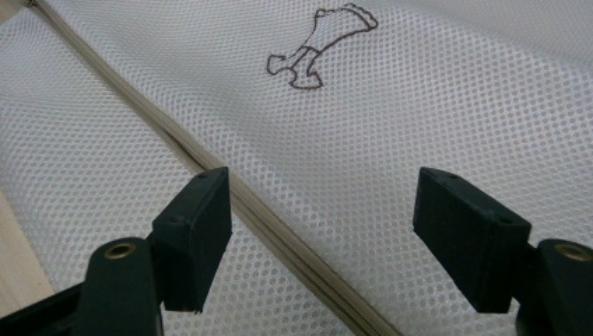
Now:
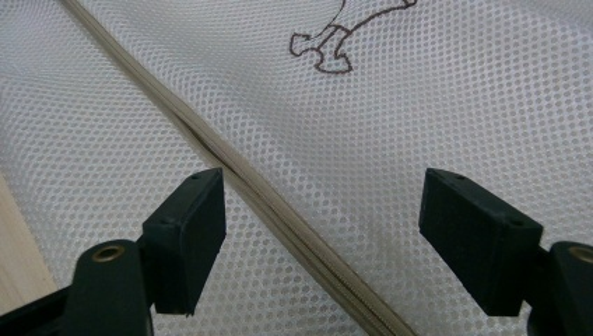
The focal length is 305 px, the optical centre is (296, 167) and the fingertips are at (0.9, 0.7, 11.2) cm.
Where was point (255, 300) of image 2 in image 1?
[244, 300]
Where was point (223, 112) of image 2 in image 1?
[206, 125]
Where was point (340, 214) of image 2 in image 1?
[319, 219]
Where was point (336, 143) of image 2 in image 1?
[309, 151]
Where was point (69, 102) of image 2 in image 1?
[64, 121]
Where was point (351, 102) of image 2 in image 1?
[322, 114]
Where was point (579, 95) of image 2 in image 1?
[527, 108]
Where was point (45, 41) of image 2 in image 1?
[41, 66]
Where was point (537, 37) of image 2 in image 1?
[481, 54]
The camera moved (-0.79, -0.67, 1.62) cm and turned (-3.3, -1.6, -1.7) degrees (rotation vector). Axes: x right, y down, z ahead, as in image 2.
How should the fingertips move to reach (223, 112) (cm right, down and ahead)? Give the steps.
In image 1: (206, 125)
Lens distortion: small
Corrected for the turn = (206, 125) rotated by (3.3, 1.6, 1.7) degrees = (216, 105)
Parallax in x = 216 − 223 = -7 px, too small to triangulate
Depth ≈ 15.8 cm
Right of the camera = (x − centre x) × depth ÷ focal length = (223 − 296) × 15.8 ÷ 305 = -3.8 cm
Down from the camera = (y − centre y) × depth ÷ focal length = (112 − 167) × 15.8 ÷ 305 = -2.8 cm
From the fingertips = (right, down, depth) − fingertips = (-3.8, -2.8, 15.8) − (0.9, 0.7, 11.2) = (-4.7, -3.5, 4.6) cm
Between the fingers? no
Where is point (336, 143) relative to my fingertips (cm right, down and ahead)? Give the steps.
In image 1: (309, 151)
Lens distortion: small
Corrected for the turn = (309, 151) rotated by (3.3, 1.6, 1.7) degrees = (318, 134)
Parallax in x = 318 − 336 = -18 px
Pixels from centre = 318 − 296 = 22 px
Depth = (focal length × move right − pixels from centre × move ahead) ÷ parallax = (305 × (-0.79) − 22 × 1.62) ÷ (-18) = (-240.95 − 35.64) ÷ (-18) = -276.59 ÷ (-18) = 15.4 cm
Right of the camera = (x − centre x) × depth ÷ focal length = (336 − 296) × 15.4 ÷ 305 = 2.0 cm
Down from the camera = (y − centre y) × depth ÷ focal length = (143 − 167) × 15.4 ÷ 305 = -1.2 cm
From the fingertips = (right, down, depth) − fingertips = (2.0, -1.2, 15.4) − (0.9, 0.7, 11.2) = (1.1, -1.9, 4.2) cm
Between the fingers? no
